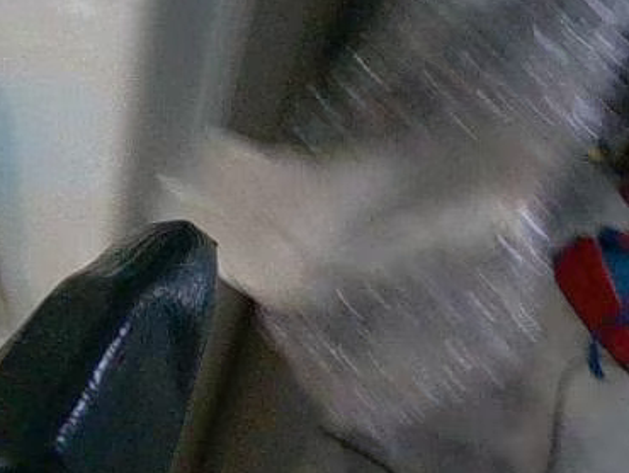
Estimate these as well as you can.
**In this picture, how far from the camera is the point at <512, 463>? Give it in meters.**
About 0.877 m from the camera.

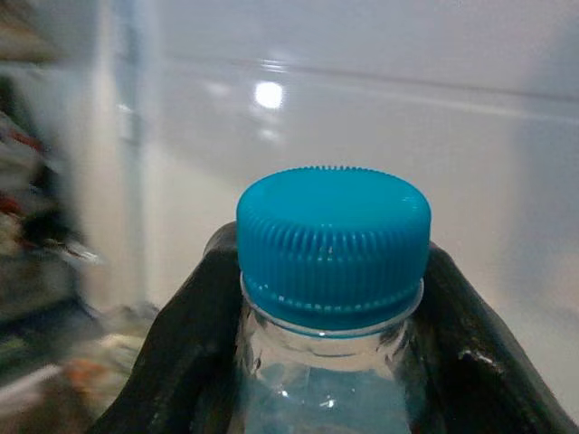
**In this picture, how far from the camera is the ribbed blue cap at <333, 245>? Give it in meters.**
About 0.055 m from the camera.

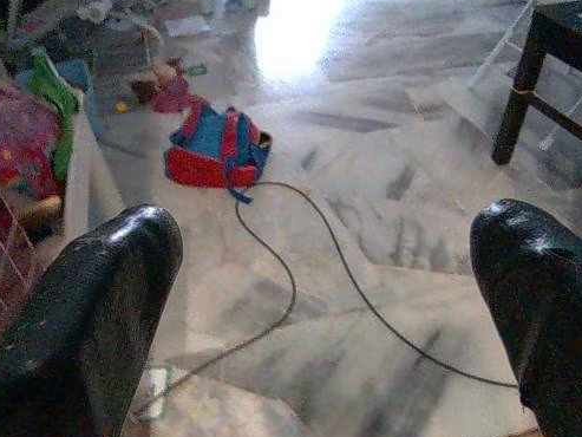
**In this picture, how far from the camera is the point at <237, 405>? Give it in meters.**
About 0.839 m from the camera.

